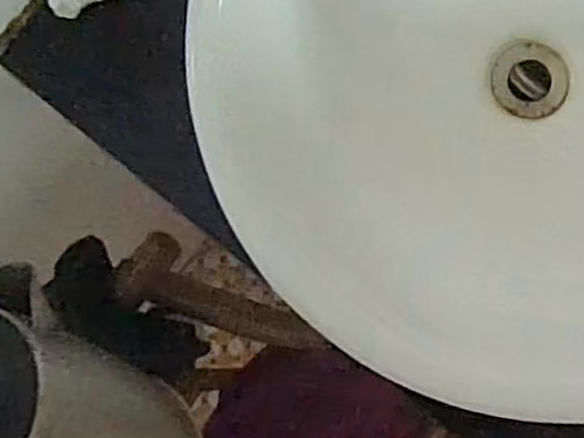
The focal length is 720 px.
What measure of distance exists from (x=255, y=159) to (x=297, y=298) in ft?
0.324

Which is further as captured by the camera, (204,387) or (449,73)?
(204,387)

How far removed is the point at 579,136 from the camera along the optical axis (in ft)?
1.781

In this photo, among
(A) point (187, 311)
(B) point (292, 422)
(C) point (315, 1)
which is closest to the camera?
(C) point (315, 1)

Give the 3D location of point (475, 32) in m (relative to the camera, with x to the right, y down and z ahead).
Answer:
(0.145, -0.148, 0.551)

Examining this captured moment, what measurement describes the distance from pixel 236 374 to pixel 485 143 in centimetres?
48.5

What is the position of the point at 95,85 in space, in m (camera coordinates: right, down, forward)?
(-0.140, -0.097, 0.537)

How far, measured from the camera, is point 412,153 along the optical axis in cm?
55.6

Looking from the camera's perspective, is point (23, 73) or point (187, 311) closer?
point (23, 73)

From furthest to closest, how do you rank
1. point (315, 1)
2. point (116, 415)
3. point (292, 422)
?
point (292, 422) > point (315, 1) > point (116, 415)

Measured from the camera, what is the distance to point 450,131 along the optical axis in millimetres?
557

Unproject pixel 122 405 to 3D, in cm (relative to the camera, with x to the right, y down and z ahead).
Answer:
(-9.9, 11.0, 46.0)

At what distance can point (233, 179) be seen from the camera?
46.2 cm

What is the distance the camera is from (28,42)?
542 millimetres

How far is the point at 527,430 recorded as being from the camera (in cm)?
51.1

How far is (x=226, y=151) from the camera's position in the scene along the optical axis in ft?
1.529

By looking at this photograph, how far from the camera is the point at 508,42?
552mm

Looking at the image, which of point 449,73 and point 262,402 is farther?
point 262,402

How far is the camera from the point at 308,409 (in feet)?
3.131

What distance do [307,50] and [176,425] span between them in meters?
0.265

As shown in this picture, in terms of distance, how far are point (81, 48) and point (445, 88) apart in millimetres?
272

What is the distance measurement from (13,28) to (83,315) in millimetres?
307

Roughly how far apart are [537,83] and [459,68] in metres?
0.064
